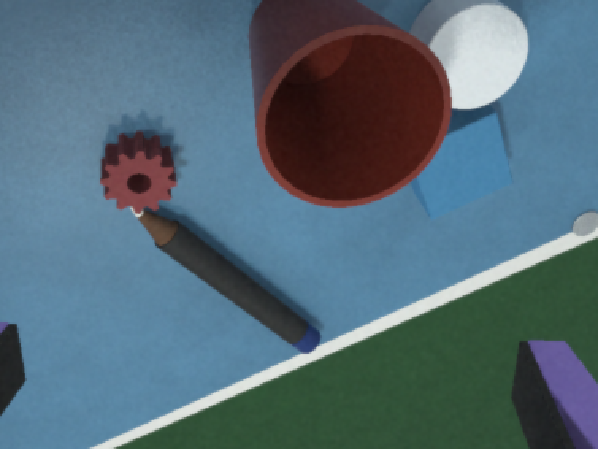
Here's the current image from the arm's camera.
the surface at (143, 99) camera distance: 306 millimeters
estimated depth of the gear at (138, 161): 302 millimeters
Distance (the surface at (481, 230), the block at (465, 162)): 77 millimeters
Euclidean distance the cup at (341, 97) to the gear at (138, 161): 92 millimeters
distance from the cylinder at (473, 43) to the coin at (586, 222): 165 millimeters
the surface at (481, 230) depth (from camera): 396 millimeters
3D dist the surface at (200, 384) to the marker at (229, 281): 94 millimeters
